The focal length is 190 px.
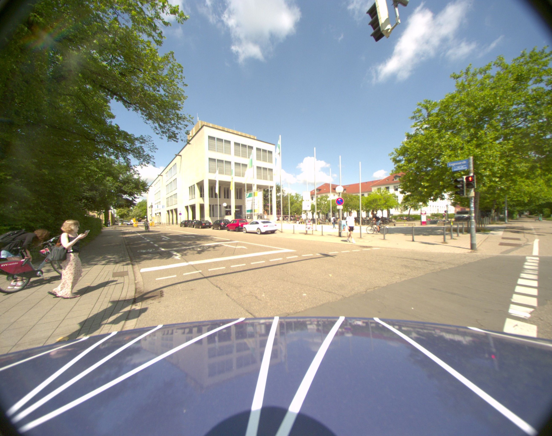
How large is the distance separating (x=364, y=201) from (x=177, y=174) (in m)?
47.8

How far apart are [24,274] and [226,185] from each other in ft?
137

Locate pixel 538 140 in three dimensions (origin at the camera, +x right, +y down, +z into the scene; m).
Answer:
(14.38, -4.35, 10.64)

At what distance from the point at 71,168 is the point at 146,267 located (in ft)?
21.1

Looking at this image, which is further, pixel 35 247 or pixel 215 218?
pixel 215 218

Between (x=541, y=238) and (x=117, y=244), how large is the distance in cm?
2611

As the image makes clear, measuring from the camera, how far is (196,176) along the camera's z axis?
131ft

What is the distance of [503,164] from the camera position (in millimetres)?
12301

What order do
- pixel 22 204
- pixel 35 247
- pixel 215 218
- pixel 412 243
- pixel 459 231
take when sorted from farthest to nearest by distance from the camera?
pixel 215 218
pixel 459 231
pixel 412 243
pixel 22 204
pixel 35 247

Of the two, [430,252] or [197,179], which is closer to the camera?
[430,252]

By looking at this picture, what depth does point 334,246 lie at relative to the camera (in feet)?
34.0

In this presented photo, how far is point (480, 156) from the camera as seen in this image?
11.3m

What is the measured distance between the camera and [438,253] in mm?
8220

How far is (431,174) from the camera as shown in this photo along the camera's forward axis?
13.3 metres

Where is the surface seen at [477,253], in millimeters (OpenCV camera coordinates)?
(8082, 1323, 7803)

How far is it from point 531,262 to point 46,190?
18.1 meters

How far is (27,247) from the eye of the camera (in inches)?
178

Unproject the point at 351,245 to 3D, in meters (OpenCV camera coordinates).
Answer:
(4.29, 1.45, 11.21)

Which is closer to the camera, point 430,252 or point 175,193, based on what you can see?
point 430,252

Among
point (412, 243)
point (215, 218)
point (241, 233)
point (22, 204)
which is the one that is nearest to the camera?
point (22, 204)

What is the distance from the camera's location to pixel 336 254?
8212 millimetres

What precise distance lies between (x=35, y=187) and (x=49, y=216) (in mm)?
1366

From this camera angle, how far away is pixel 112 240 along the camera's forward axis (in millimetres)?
16719
